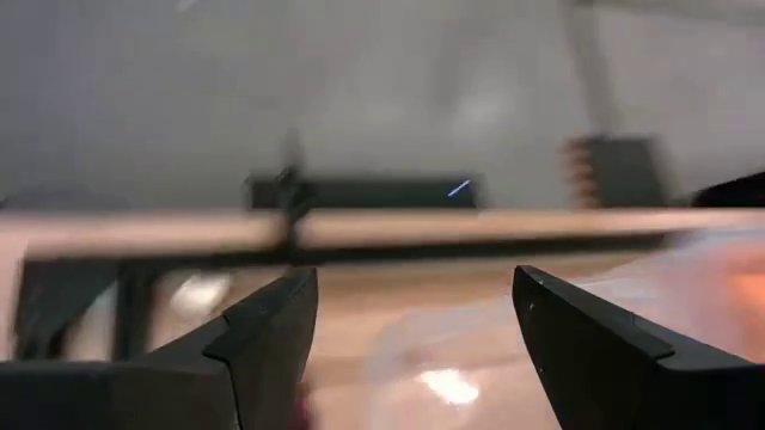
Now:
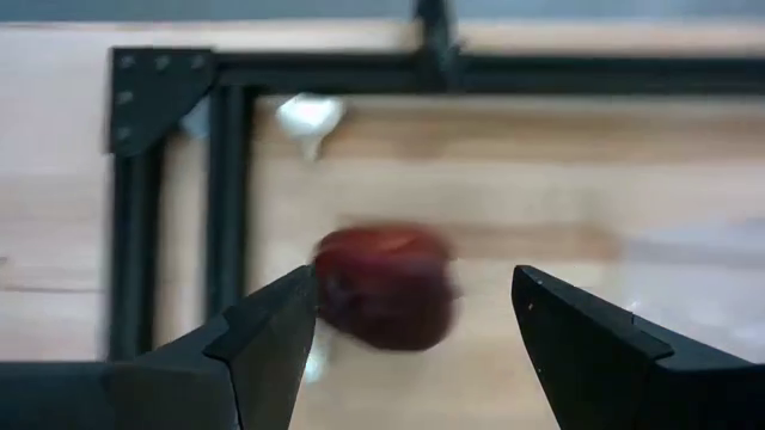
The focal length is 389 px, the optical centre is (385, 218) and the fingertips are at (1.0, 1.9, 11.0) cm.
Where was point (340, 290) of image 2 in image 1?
out of view
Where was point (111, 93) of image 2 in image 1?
[19, 294]
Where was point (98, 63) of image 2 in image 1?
[10, 268]
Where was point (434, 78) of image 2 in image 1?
[294, 259]
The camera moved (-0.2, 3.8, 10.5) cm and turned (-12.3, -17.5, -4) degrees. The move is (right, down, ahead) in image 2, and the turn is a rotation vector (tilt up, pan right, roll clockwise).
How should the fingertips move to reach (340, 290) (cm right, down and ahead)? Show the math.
Same point in image 1: out of view, so can't triangulate
Depth by eye ≈ 17.6 cm
Right of the camera = (x − centre x) × depth ÷ focal length = (340 − 385) × 17.6 ÷ 389 = -2.0 cm
Down from the camera = (y − centre y) × depth ÷ focal length = (290 − 218) × 17.6 ÷ 389 = 3.3 cm
Offset = (right, down, depth) − fingertips = (-2.0, 3.3, 17.6) − (1.0, 1.9, 11.0) = (-3.0, 1.4, 6.6) cm
Between the fingers? no
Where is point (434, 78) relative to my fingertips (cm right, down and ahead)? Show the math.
Same point in image 1: (294, 259)
Lens distortion: small
Corrected for the turn = (294, 259) rotated by (12.3, 17.5, 4) degrees = (415, 172)
Disparity in y = 172 − 78 = 94 px
Pixels from centre = 172 − 218 = -46 px
Depth = (focal length × move down − pixels from centre × move ahead) ÷ disparity = (389 × 3.8 − (-46) × 10.5) ÷ 94 = (1478.2 − (-483)) ÷ 94 = 1961.2 ÷ 94 = 20.9 cm
Right of the camera = (x − centre x) × depth ÷ focal length = (434 − 385) × 20.9 ÷ 389 = 2.6 cm
Down from the camera = (y − centre y) × depth ÷ focal length = (78 − 218) × 20.9 ÷ 389 = -7.5 cm
Offset = (right, down, depth) − fingertips = (2.6, -7.5, 20.9) − (1.0, 1.9, 11.0) = (1.6, -9.4, 9.9) cm
Between the fingers? no
